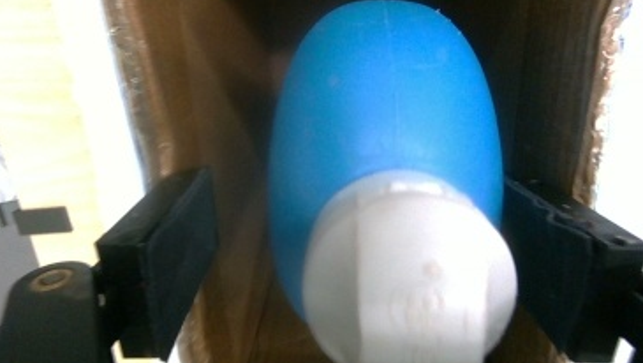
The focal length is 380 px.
How far from the camera would you say the blue bottle seen at (388,125) is? No need to be exact. about 0.07 m
How far from the camera would you say the spot at (557,184) is? No need to be exact. about 0.08 m
Please report the distance between the lens and the spot at (81,99). No need to be exact. about 0.25 m
What is the depth value of the spot at (629,60)? No need to be exact. about 0.22 m
The spot at (191,182) is how far from the camera? No need to be exact. about 0.08 m
Find the distance between the spot at (226,168) and the camera. No need to be exact. about 0.12 m
